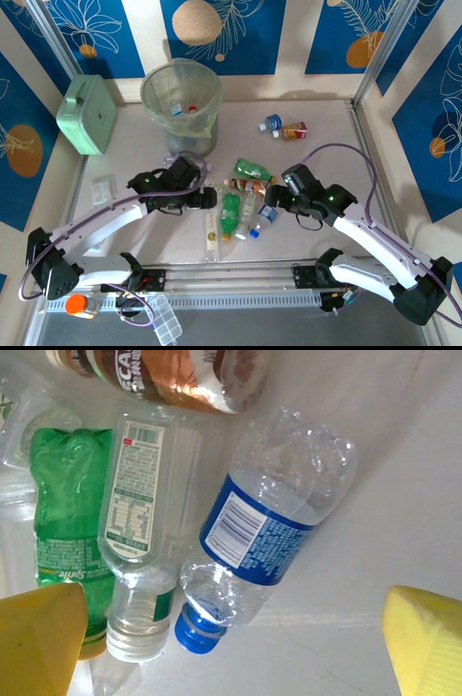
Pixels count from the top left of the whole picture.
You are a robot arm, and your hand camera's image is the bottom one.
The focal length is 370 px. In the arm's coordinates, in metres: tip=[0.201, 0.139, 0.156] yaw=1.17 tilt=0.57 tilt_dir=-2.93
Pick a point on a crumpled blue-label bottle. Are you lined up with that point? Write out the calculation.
Crumpled blue-label bottle: pixel (269, 519)
Where the gripper would land: (300, 537)
Gap right in the image: about -0.013 m
Gap up in the image: about 0.010 m
Image right, in the arm's axes = (cos(yaw), sin(yaw)) = (cos(1.17), sin(1.17)) = (0.390, 0.921)
Image up, in the arm's axes = (-sin(yaw), cos(yaw)) = (-0.921, 0.390)
Move = gap right * image right + gap up * image up = -0.013 * (0.390, 0.921) + 0.010 * (-0.921, 0.390) = (-0.014, -0.008) m
Goal = tip + move = (0.201, 0.139) + (-0.014, -0.008) = (0.187, 0.131) m
Distance to move = sqrt((-0.014)^2 + (-0.008)^2) = 0.016 m
Lined up (within 0.02 m)? 0.016 < 0.02, so yes
